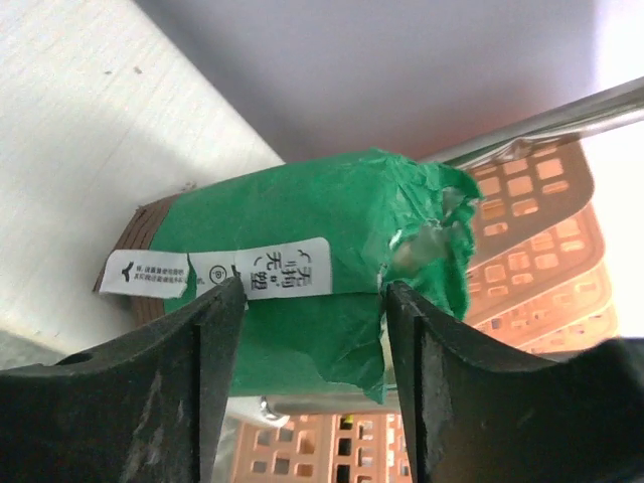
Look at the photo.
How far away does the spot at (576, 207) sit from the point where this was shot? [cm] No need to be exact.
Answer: About 25 cm.
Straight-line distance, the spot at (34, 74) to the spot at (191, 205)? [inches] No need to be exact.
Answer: About 4 in.
